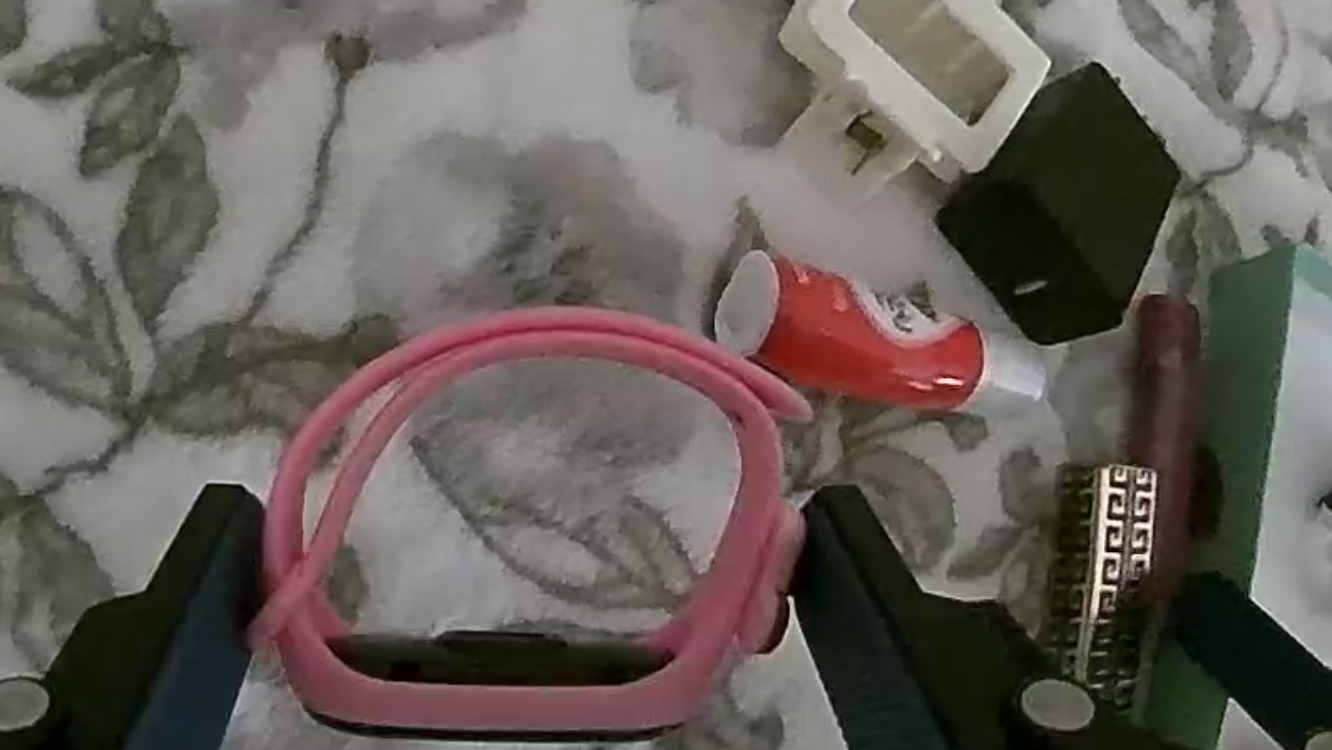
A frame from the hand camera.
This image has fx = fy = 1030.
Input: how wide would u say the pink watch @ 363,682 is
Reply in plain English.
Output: The pink watch @ 363,682 measures 2.5 inches across.
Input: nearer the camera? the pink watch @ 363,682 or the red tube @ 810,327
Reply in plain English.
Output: Between the pink watch @ 363,682 and the red tube @ 810,327, the one closer to the camera is the pink watch.
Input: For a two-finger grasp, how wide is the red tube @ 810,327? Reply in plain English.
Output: The red tube @ 810,327 has a width of 0.8 inches.
